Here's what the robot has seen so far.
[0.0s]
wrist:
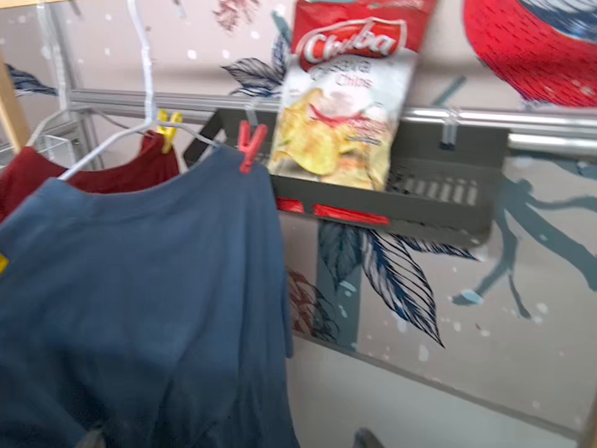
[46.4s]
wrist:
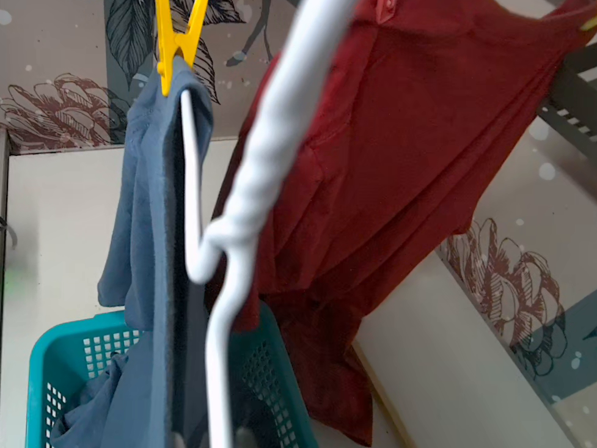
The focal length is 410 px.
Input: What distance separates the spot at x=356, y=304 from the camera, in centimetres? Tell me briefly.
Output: Roughly 62.2 cm from the viewpoint.
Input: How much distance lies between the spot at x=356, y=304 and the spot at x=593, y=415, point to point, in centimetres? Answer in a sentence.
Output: They're about 35.3 cm apart.
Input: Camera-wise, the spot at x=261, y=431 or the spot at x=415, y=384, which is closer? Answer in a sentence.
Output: The spot at x=261, y=431 sits closer.
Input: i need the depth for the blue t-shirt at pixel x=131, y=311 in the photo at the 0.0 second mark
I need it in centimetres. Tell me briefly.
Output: Around 34.7 cm.
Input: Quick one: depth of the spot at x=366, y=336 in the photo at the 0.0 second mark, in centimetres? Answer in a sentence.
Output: It's 80.7 cm away.
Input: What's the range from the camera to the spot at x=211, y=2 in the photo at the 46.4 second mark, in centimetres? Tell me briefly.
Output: 69.0 cm.
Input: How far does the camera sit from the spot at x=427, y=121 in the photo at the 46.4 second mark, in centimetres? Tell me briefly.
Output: About 40.5 cm from the camera.
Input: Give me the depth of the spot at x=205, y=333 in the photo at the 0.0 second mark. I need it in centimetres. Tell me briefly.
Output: Around 43.3 cm.
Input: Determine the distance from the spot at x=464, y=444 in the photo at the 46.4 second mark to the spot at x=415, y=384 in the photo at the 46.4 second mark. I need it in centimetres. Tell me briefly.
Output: approx 8.3 cm
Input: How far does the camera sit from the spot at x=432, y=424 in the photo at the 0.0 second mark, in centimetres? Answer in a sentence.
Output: It's 67.5 cm away.
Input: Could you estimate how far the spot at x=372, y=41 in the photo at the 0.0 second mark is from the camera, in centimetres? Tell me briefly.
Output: 51.8 cm from the camera.
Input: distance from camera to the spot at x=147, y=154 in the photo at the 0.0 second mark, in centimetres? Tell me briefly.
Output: Somewhere near 50.8 cm.
